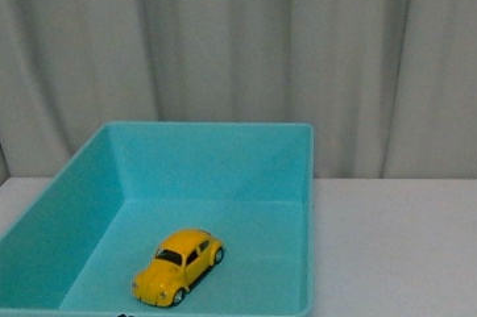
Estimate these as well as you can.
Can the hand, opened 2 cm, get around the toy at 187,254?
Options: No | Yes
No
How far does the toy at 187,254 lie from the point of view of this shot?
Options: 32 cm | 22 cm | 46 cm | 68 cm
46 cm
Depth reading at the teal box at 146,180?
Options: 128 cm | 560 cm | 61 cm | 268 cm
61 cm
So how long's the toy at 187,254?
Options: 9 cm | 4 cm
9 cm
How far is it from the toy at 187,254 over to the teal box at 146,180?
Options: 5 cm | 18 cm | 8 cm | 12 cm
18 cm
